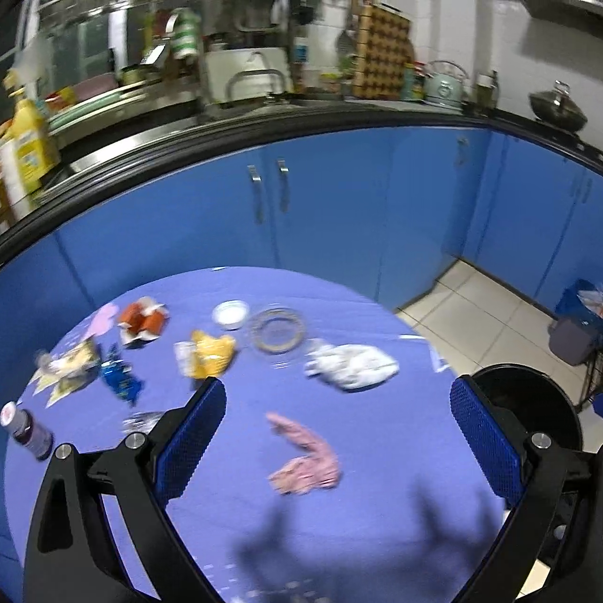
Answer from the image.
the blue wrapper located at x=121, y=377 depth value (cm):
23
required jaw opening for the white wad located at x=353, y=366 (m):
0.05
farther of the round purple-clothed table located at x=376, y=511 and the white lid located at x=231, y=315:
white lid
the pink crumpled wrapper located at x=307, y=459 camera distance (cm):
20
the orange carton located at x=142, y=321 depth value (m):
0.30
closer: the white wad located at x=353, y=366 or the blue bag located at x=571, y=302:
white wad
